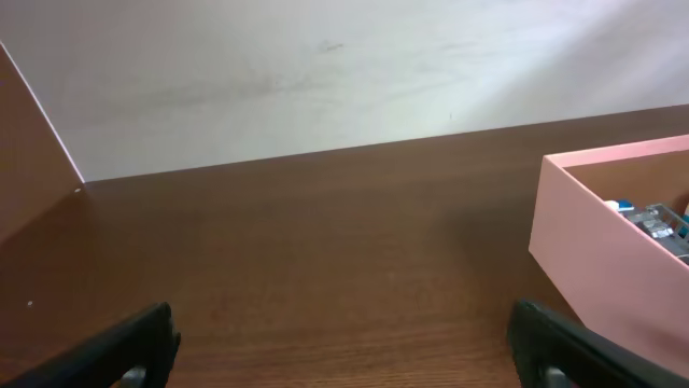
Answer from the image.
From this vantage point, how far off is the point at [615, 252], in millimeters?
That's 218 mm.

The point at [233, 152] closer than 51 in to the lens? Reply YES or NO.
YES

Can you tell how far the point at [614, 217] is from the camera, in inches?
Depth: 8.5 in.

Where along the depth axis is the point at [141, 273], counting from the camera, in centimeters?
39.9 cm from the camera.

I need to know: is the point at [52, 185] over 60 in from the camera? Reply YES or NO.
NO

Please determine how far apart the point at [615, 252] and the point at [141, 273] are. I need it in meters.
~0.447 m

